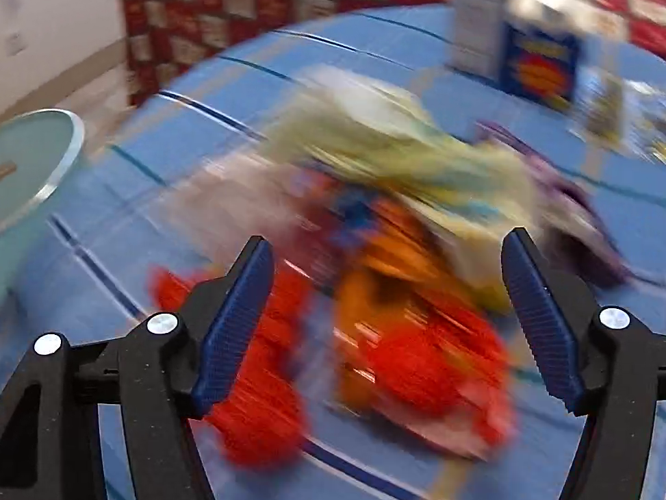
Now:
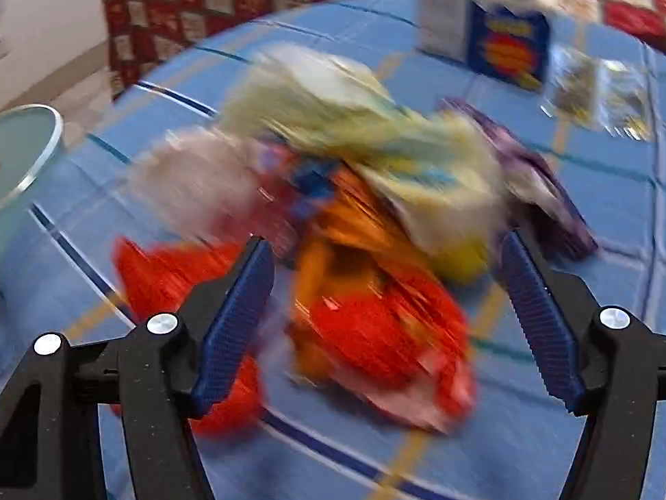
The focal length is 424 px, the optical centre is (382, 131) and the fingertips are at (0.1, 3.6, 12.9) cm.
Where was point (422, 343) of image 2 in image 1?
[462, 372]
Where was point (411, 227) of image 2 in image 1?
[455, 259]
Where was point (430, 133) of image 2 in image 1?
[473, 164]
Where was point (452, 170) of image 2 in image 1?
[494, 202]
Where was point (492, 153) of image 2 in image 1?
[532, 183]
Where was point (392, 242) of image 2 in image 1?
[435, 272]
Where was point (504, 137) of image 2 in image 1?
[542, 165]
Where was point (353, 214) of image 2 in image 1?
[396, 244]
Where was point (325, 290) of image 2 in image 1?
[365, 318]
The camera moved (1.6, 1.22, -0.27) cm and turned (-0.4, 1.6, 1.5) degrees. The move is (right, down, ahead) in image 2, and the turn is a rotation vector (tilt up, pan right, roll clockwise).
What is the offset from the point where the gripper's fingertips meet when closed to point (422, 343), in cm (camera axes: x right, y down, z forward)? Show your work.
Same point in image 1: (462, 372)
Lens distortion: too large to triangulate
Estimated depth ≈ 14.9 cm
Right of the camera ≈ 1.5 cm
Down from the camera ≈ 8.2 cm
Offset = (right, down, depth) − fingertips = (1.5, 8.2, 14.9) − (0.1, 3.6, 12.9) = (1.4, 4.6, 2.0) cm
Between the fingers? no
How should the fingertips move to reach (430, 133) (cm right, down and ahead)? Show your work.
Same point in image 1: (473, 164)
Lens distortion: too large to triangulate
Estimated depth ≈ 20.3 cm
Right of the camera = (x − centre x) × depth / focal length = (430 − 382) × 20.3 / 424 = 2.3 cm
Down from the camera = (y − centre y) × depth / focal length = (133 − 131) × 20.3 / 424 = 0.1 cm
Offset = (right, down, depth) − fingertips = (2.3, 0.1, 20.3) − (0.1, 3.6, 12.9) = (2.2, -3.5, 7.4) cm
Between the fingers? no
